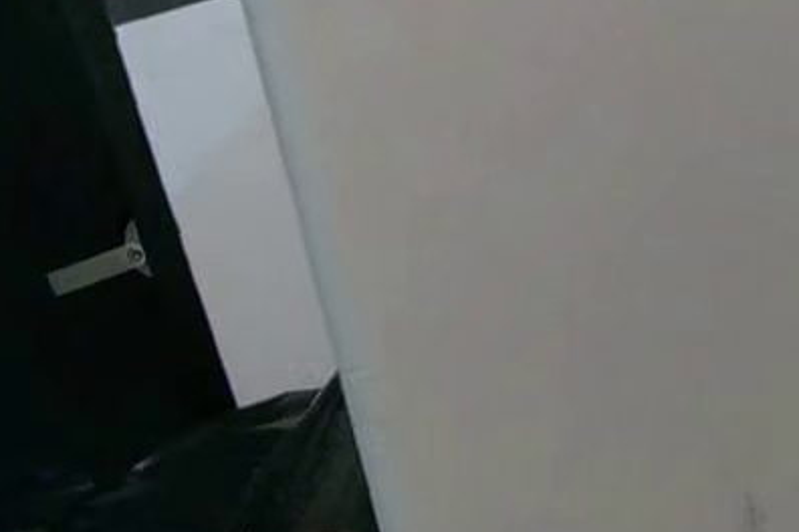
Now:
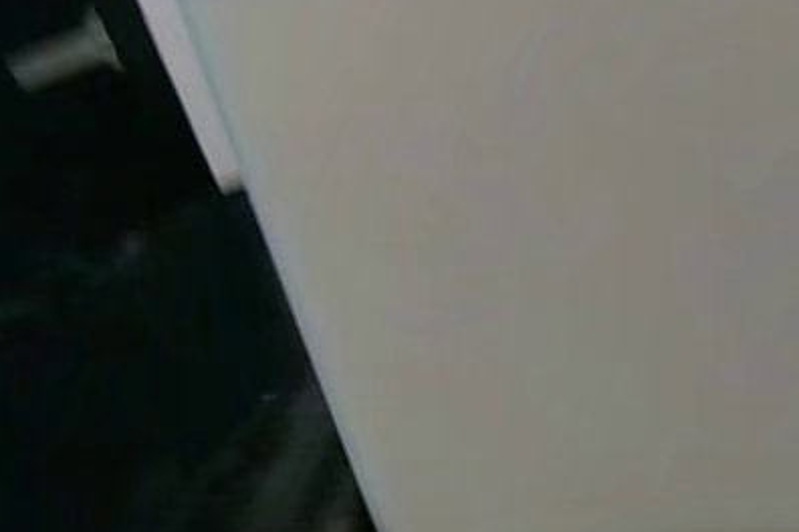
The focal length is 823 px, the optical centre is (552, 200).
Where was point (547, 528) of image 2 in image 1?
out of view
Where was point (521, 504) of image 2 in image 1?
out of view
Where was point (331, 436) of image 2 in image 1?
on the gripper
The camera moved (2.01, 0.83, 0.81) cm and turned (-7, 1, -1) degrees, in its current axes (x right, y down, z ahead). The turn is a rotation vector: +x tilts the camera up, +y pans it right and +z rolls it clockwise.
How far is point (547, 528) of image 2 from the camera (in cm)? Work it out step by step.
In image 1: out of view, so can't triangulate
Depth ≈ 6.0 cm
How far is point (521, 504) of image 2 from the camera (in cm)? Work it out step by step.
In image 1: out of view, so can't triangulate
Depth ≈ 6.0 cm
